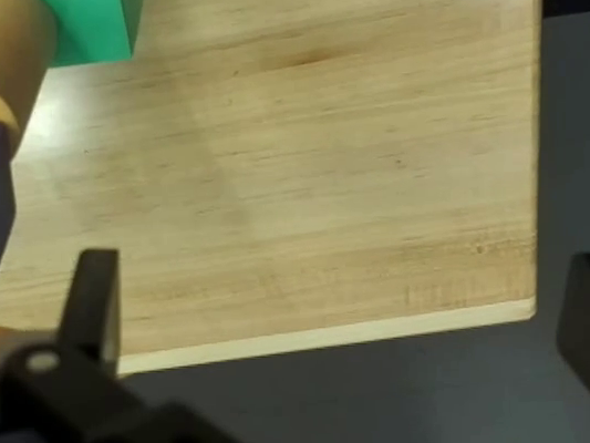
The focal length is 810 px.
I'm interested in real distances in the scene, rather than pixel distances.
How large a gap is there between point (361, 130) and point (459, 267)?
11.6 centimetres

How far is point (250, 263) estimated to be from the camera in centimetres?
48.5

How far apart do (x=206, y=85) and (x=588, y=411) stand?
6.825 feet

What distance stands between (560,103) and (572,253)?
0.401m

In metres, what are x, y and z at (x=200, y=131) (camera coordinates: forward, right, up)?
(0.426, -0.050, 0.048)

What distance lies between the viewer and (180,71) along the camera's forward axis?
1.323 feet

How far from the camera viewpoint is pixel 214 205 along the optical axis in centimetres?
45.7

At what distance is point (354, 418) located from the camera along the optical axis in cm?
221.5

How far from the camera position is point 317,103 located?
16.55 inches

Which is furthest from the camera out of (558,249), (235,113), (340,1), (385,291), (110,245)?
(558,249)

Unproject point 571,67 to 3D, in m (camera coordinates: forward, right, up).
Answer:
(1.494, 0.482, 0.274)

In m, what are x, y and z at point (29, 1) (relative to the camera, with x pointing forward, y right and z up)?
(0.287, -0.098, 0.081)

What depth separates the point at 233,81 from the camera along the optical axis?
409mm

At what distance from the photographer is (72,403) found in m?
0.102

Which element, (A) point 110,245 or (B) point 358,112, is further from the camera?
(A) point 110,245

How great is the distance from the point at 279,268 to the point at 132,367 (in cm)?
12.8

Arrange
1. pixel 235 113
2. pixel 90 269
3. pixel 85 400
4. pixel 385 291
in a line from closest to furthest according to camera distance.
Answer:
pixel 85 400 < pixel 90 269 < pixel 235 113 < pixel 385 291

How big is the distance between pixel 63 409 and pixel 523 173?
1.284 ft

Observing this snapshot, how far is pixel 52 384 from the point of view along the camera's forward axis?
10.6 centimetres

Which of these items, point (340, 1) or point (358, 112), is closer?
point (340, 1)

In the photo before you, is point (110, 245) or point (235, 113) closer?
point (235, 113)

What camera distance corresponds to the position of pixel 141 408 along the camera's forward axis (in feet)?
0.320

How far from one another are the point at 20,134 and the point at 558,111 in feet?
4.717
